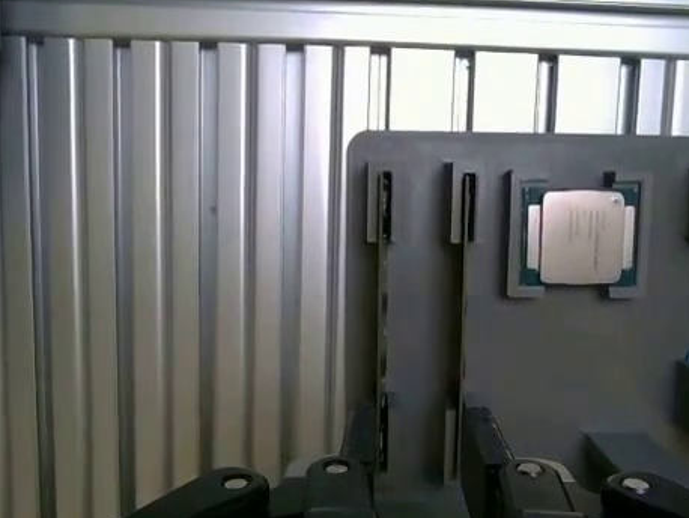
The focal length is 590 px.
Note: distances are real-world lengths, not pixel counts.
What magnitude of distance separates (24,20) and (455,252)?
225 mm

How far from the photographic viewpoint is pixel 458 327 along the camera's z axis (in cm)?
27.8

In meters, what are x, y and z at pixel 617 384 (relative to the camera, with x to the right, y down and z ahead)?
(0.132, 0.061, 0.280)

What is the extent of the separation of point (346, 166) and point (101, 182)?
0.116m

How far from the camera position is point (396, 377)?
0.281 metres

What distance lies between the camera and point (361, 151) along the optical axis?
27.2 centimetres

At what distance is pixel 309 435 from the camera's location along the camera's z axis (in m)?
0.292

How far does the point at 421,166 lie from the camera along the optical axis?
0.890 ft

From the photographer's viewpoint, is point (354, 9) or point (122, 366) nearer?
point (354, 9)

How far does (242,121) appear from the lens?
0.279 m

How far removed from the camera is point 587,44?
0.271m

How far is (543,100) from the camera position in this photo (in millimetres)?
277

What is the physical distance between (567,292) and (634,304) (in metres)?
0.033

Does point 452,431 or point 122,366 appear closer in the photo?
point 452,431

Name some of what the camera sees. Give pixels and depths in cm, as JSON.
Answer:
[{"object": "ram", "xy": [384, 321], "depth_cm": 27.5}, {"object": "grey holder", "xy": [567, 383], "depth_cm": 28.0}]

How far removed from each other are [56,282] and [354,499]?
23.9 cm

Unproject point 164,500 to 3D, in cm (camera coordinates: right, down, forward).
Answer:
(-2.9, 3.9, 9.7)
